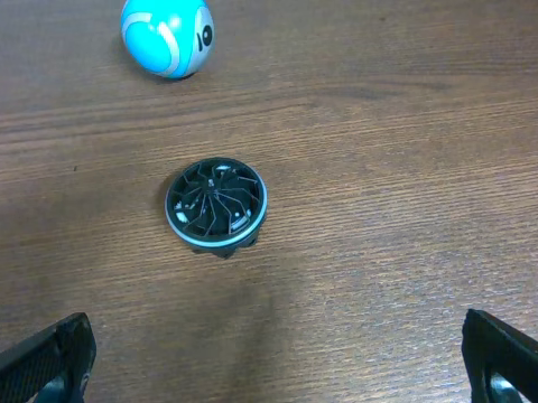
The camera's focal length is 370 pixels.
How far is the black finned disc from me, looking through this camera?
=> 18.4cm
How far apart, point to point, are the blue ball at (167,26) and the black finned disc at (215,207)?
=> 11.9cm
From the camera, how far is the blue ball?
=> 21.9cm
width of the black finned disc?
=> 5.2cm
